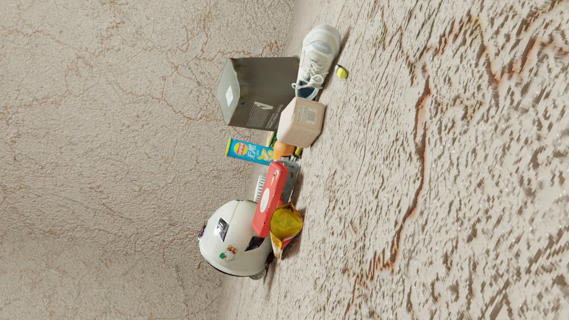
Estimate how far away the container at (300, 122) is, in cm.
98.8
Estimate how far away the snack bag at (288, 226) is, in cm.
99.0
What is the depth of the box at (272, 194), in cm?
109.3
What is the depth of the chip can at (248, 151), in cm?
149.5
